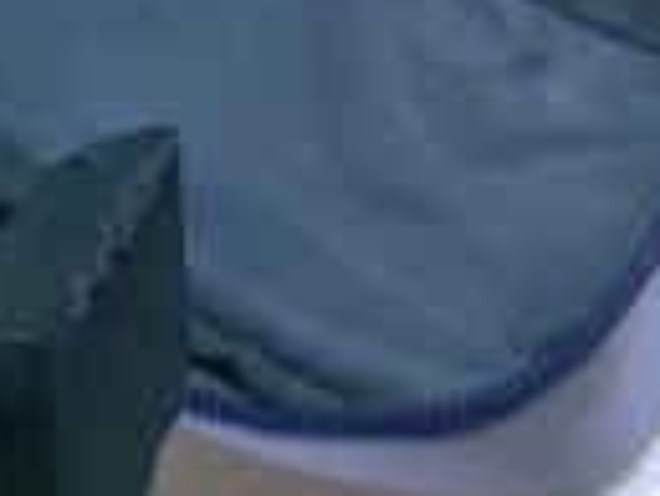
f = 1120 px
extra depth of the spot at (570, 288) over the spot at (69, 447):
4 inches
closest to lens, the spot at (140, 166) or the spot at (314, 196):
The spot at (140, 166)
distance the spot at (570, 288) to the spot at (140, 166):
4 inches
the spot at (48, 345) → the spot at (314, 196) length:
4 inches
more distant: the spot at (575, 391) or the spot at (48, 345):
The spot at (575, 391)
